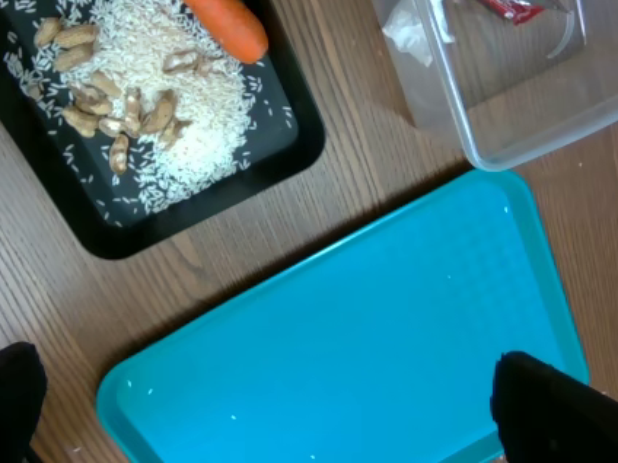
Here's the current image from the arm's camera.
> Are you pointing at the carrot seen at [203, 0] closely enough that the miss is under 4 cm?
no
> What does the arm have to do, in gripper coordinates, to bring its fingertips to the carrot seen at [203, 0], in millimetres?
left 43; up 55; forward 262
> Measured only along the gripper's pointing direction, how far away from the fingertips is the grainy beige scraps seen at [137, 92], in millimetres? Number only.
257
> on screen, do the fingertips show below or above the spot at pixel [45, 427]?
above
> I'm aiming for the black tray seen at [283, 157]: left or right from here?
right
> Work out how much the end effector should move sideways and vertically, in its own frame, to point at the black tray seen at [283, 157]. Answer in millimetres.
right 10; down 58
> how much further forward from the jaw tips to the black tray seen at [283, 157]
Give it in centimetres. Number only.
27.2
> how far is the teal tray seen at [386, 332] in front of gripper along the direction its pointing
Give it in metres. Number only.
0.264
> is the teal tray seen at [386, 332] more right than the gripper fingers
yes
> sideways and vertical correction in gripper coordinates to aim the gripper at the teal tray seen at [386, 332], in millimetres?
right 106; down 224
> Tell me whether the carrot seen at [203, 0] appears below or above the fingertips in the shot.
above
